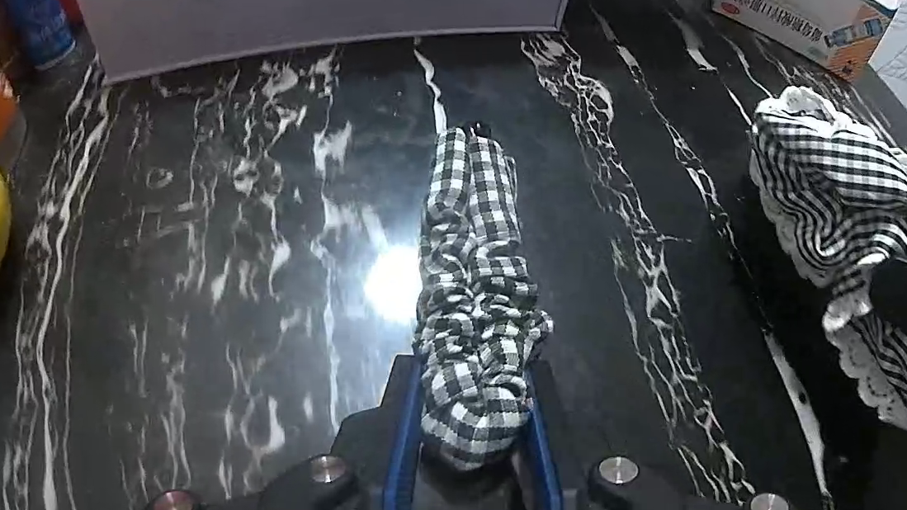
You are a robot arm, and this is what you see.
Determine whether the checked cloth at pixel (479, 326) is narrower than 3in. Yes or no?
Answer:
yes
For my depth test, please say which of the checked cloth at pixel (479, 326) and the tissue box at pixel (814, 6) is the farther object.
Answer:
The tissue box is farther.
